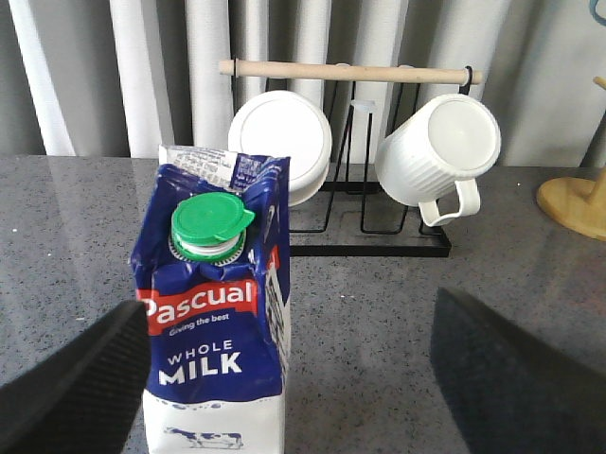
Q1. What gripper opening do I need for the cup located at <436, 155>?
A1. approximately 0.114 metres

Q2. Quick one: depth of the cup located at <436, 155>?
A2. approximately 0.378 metres

